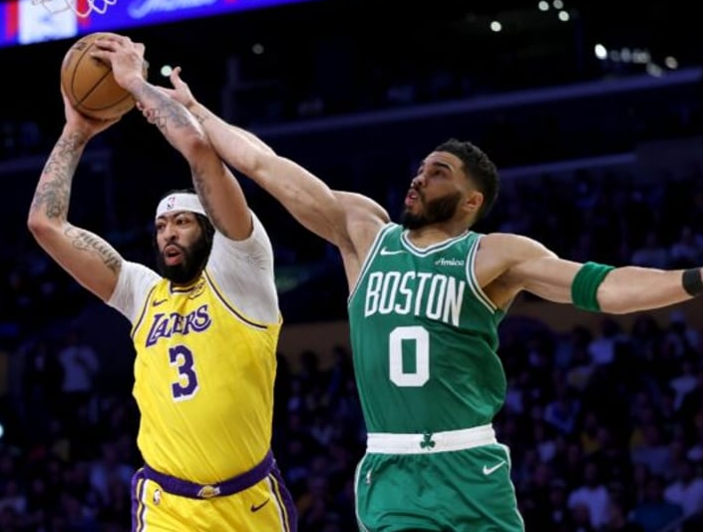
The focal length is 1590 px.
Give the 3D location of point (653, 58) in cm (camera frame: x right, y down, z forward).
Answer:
(469, -322, 2457)

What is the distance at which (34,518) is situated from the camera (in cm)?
1739

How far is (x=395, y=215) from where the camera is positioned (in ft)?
67.3

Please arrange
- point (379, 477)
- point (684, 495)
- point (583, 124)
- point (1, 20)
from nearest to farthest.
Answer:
point (379, 477) < point (684, 495) < point (1, 20) < point (583, 124)

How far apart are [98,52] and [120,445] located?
1132 cm

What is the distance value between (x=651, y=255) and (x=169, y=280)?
10.7 metres

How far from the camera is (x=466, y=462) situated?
5822 mm

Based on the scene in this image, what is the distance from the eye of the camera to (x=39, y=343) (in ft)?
67.2

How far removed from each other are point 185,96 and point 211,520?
178 centimetres

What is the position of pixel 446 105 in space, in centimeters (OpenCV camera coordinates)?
(144, -244, 2409)

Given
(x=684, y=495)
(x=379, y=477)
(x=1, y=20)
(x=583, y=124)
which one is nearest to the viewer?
(x=379, y=477)

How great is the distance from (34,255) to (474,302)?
18.9 meters

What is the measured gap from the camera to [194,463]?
650 cm

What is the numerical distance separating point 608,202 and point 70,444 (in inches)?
274

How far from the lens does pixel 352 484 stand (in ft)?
50.4

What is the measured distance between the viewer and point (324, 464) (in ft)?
52.3

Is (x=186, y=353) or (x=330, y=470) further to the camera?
(x=330, y=470)

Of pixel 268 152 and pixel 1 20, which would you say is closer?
pixel 268 152

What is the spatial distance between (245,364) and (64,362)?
45.2 ft

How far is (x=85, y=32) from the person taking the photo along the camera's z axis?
16700 millimetres

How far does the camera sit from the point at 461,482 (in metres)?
5.78

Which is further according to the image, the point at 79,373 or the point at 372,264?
the point at 79,373

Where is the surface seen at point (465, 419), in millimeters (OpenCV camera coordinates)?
(421, 569, 5862)
